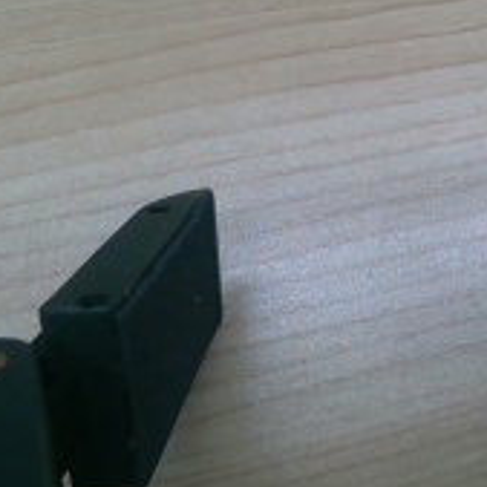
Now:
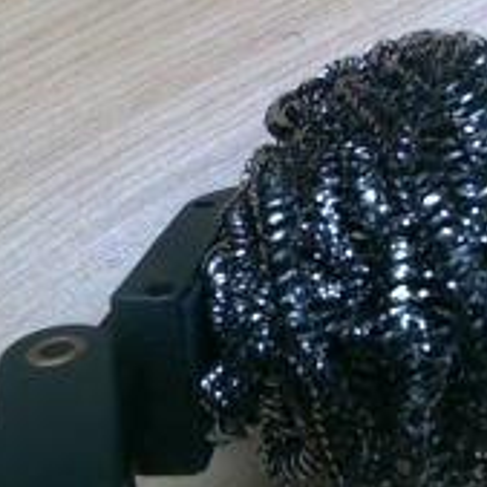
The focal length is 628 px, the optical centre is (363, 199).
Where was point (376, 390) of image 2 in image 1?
moved
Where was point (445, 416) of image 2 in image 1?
moved
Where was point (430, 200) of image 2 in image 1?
out of view
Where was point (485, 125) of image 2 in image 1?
out of view
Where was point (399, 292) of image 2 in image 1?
out of view
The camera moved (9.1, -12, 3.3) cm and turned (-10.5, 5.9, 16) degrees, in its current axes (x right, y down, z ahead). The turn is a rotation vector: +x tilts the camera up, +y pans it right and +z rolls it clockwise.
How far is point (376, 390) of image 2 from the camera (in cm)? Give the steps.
Match in image 1: it moved, so can't triangulate
Depth by eye ≈ 6.5 cm
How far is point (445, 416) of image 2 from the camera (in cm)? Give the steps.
Match in image 1: it moved, so can't triangulate
Depth by eye ≈ 6.8 cm
